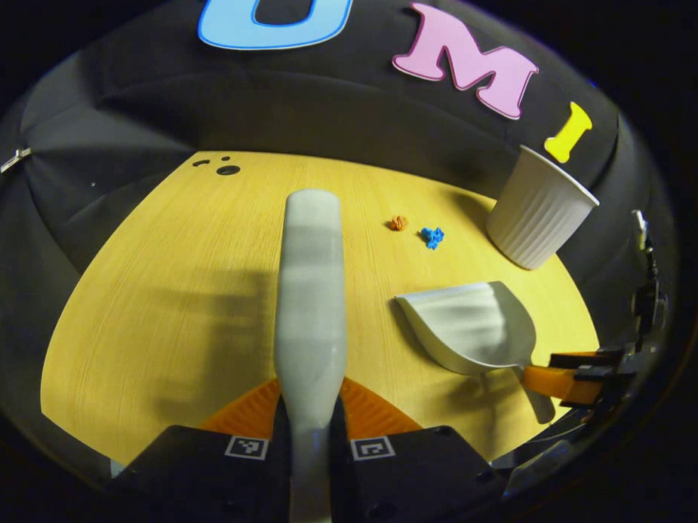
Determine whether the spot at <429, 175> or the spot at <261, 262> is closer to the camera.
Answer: The spot at <261, 262>
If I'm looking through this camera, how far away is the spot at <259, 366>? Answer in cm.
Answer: 20.3 cm
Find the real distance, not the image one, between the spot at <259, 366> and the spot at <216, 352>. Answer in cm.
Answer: 4.8 cm
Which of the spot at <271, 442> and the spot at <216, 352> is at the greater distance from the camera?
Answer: The spot at <216, 352>
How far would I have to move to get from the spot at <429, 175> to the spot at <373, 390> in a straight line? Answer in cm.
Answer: 62.4 cm
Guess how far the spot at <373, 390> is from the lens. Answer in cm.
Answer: 21.6 cm
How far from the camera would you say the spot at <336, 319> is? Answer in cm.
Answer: 11.8 cm
